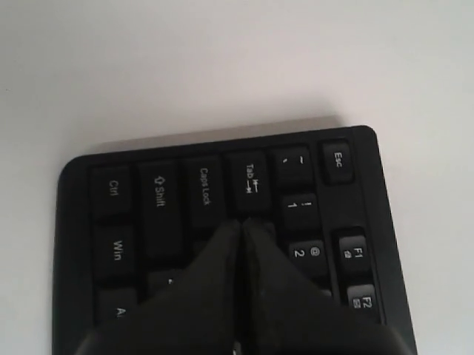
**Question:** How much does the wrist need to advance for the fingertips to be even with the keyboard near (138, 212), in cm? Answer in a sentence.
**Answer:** Depth-wise, along the approach, the keyboard near (138, 212) lies in front of the fingers by 3.3cm.

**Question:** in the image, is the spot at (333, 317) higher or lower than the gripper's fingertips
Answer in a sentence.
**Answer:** The spot at (333, 317) is lower in the image.

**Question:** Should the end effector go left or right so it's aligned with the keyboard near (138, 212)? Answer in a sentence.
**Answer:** The side of the gripper that the keyboard near (138, 212) is on is the left.

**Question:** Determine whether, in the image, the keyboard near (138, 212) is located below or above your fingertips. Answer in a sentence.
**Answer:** The keyboard near (138, 212) appears above the fingertips in the image.

